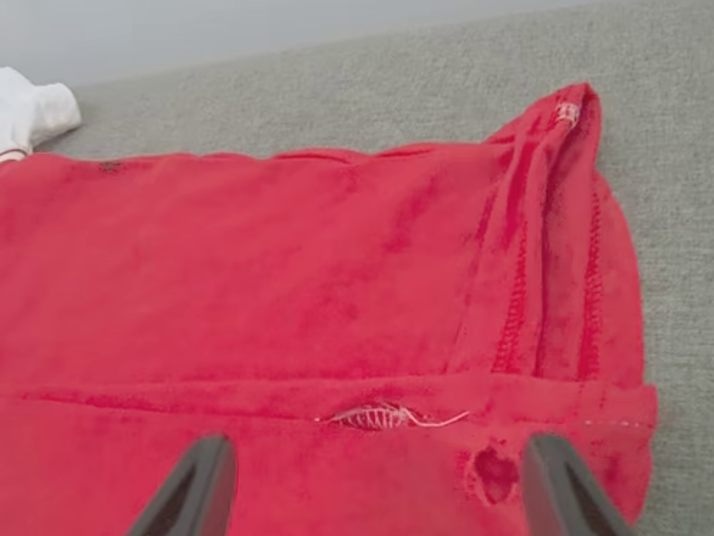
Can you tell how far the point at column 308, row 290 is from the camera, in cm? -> The camera is 23.4 centimetres from the point at column 308, row 290.
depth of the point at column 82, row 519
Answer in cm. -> 20.3 centimetres or so.
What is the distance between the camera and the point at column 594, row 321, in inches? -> I'd estimate 7.8 inches.
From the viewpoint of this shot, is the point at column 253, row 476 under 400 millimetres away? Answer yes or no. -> Yes.
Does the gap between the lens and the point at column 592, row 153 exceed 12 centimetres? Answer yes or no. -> Yes.
